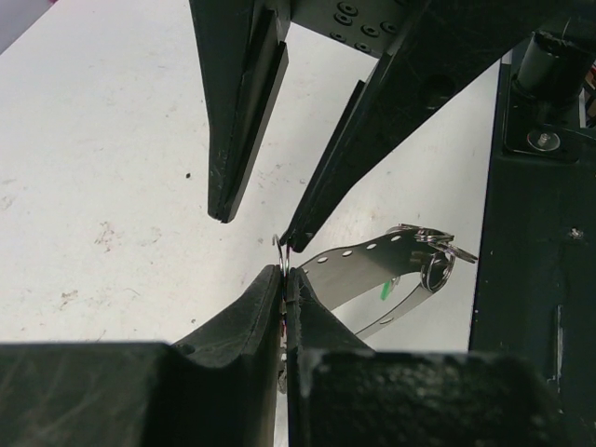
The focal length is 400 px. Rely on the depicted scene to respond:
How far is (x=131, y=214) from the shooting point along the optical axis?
1.371 feet

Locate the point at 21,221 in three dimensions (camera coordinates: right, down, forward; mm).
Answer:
(-297, -2, 431)

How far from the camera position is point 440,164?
1.341 feet

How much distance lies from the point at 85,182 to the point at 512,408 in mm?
496

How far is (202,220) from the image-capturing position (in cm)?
40.4

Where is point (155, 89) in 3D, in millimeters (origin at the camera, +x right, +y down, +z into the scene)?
(-186, -174, 525)

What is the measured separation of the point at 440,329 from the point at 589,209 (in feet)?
0.597

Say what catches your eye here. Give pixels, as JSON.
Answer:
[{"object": "keyring", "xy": [372, 267]}]

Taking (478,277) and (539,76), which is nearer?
(478,277)

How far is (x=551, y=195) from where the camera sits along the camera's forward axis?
0.372 m

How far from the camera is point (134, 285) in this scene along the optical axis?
37.3cm

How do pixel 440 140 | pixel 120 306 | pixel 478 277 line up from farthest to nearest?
pixel 440 140 → pixel 120 306 → pixel 478 277

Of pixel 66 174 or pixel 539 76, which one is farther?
pixel 66 174

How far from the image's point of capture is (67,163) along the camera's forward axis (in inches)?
18.50

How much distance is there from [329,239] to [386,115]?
0.275m

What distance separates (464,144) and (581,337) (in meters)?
0.210

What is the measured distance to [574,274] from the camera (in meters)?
0.329

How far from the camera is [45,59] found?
59.5cm
